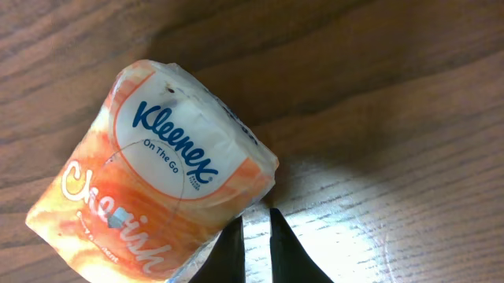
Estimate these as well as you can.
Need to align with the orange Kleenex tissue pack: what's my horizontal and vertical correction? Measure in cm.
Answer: 2.1 cm left, 3.5 cm up
